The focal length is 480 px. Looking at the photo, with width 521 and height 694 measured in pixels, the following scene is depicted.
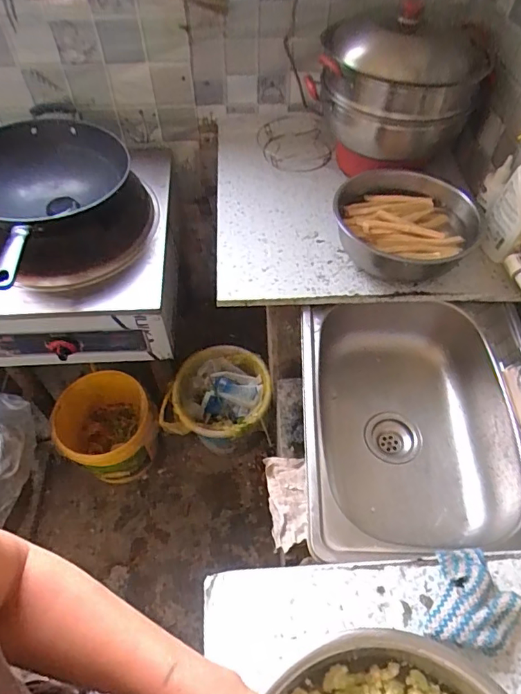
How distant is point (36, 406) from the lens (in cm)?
142.5

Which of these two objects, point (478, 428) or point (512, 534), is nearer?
point (512, 534)

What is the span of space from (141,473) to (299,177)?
941 mm

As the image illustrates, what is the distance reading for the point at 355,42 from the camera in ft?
2.75

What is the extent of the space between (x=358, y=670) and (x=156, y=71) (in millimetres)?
1085

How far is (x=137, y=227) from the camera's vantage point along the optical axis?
104.3 cm

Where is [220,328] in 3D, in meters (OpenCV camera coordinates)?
(-0.148, -0.070, 1.759)

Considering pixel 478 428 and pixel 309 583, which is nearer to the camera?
pixel 309 583

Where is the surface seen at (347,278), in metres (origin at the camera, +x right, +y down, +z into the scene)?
(0.166, -0.131, 0.915)

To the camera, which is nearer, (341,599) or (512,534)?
(341,599)

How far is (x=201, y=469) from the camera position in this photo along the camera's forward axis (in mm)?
1417

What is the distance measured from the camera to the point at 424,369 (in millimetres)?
961

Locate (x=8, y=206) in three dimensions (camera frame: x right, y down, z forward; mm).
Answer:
(-579, -323, 1099)

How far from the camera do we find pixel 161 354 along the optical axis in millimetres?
1118

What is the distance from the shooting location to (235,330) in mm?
1765

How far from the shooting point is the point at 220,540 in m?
1.35

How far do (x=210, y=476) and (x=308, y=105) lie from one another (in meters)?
1.01

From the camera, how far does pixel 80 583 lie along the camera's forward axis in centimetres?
39.7

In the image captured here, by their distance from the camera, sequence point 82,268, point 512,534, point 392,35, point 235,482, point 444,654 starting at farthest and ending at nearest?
1. point 235,482
2. point 82,268
3. point 392,35
4. point 512,534
5. point 444,654

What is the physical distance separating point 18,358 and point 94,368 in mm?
266

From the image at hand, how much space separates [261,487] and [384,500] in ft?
1.92

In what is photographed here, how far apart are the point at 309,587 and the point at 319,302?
484 mm

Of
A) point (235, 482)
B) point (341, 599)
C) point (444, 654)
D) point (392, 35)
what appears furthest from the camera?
point (235, 482)
